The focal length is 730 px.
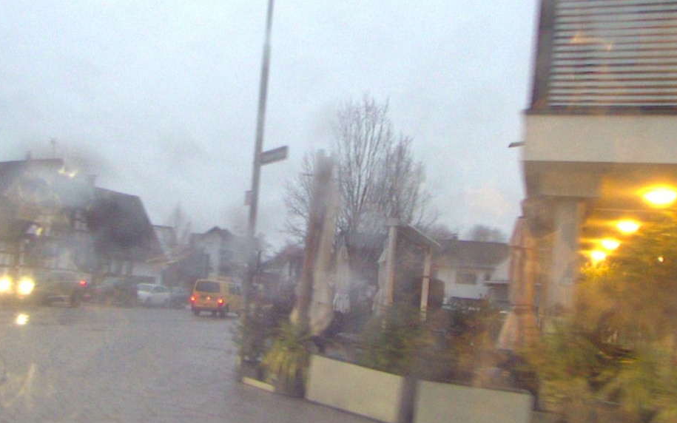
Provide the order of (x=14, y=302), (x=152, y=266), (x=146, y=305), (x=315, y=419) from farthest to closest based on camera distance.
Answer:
1. (x=152, y=266)
2. (x=146, y=305)
3. (x=14, y=302)
4. (x=315, y=419)

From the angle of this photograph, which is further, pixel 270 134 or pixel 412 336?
pixel 270 134

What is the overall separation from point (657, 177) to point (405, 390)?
3.43m

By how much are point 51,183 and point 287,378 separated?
41313 millimetres

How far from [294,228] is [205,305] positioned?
43.1 feet

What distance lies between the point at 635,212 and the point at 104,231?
5318 centimetres

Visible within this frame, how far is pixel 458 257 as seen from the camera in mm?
80568

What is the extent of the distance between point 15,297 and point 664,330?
78.6 ft

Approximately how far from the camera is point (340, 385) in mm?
8511

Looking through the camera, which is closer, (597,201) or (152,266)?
(597,201)

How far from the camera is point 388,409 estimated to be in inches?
320

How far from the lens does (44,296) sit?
26793 millimetres

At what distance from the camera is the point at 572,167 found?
798 cm

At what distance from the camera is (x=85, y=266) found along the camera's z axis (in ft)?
159

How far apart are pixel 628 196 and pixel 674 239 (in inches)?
42.3

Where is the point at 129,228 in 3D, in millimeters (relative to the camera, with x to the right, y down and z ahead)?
(-18103, 1301, 61612)

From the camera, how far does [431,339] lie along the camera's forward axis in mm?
8466

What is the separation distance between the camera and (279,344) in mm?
9022

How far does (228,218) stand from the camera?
10.3 meters

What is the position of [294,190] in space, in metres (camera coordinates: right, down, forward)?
(-1.71, -0.73, 27.21)

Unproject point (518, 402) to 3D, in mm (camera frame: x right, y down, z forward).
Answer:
(1920, 1988, 7965)

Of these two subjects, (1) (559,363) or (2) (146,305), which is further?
(2) (146,305)

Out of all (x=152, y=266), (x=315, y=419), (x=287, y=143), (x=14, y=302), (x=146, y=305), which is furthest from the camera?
(x=152, y=266)
